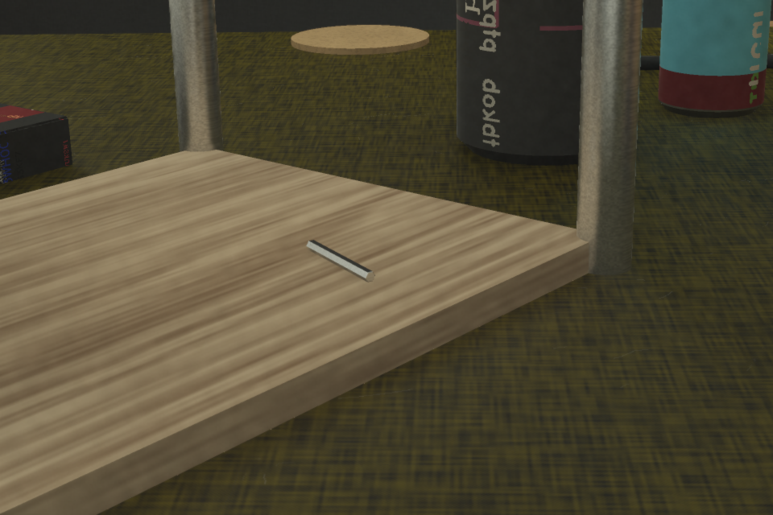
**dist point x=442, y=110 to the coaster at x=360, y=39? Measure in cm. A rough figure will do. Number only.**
20

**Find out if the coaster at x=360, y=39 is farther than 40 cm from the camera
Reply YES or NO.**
YES

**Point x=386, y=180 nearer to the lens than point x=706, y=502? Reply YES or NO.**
NO

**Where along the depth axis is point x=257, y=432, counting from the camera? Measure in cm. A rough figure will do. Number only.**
34

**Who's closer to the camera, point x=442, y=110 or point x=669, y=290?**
point x=669, y=290

